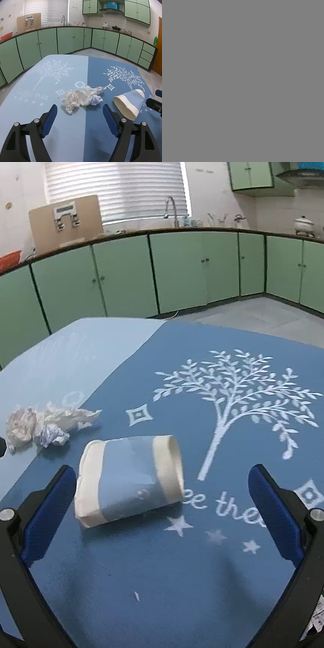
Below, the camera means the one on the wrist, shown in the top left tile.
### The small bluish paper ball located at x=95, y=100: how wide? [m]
roughly 0.032 meters

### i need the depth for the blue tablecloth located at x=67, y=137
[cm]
roughly 12.7 centimeters

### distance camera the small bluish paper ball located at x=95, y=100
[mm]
roughly 173 millimeters

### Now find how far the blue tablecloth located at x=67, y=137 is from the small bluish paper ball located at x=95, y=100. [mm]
roughly 104 millimeters

